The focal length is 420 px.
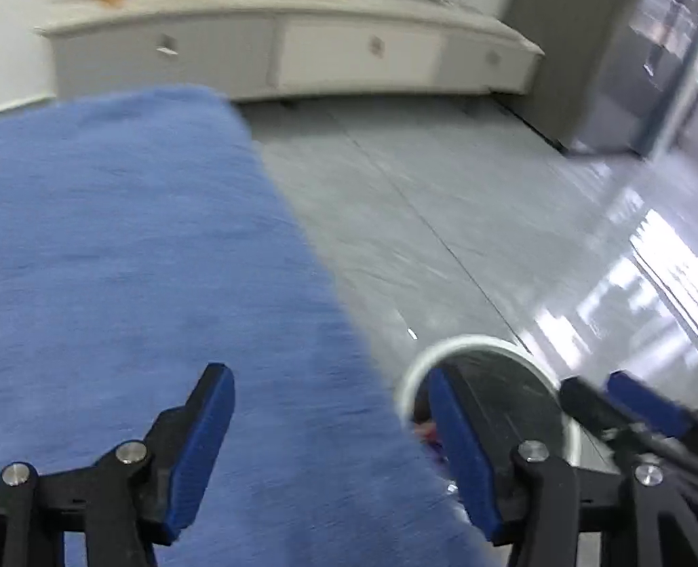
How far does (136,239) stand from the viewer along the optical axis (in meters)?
0.243

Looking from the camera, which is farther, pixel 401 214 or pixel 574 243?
pixel 574 243

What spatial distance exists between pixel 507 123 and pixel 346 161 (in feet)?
3.140

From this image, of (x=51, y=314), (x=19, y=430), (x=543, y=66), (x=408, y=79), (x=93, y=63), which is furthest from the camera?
(x=543, y=66)

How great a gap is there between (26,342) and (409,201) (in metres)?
1.055

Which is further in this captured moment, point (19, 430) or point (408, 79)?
point (408, 79)

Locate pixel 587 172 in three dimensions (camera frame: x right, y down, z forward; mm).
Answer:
(1077, -482, 1608)

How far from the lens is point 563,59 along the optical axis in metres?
1.432

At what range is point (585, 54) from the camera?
1.337m

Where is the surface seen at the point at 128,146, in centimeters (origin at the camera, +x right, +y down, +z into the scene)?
(-18.3, -11.3, 29.8)

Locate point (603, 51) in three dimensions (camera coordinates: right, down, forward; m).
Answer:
(1.044, -0.913, 1.259)

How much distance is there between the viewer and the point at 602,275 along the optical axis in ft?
3.785

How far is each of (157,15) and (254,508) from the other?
1039 millimetres

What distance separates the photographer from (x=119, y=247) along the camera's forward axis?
9.29 inches

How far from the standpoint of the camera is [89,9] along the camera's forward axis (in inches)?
28.37

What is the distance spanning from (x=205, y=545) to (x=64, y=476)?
0.366 feet

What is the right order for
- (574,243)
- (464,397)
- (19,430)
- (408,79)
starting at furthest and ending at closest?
(408,79) → (574,243) → (19,430) → (464,397)

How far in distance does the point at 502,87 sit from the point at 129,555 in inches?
74.59

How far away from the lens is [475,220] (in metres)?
1.160

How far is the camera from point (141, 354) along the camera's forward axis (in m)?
0.198

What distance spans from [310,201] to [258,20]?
516 mm

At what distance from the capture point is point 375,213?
1.074 metres

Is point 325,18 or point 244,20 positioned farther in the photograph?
point 325,18
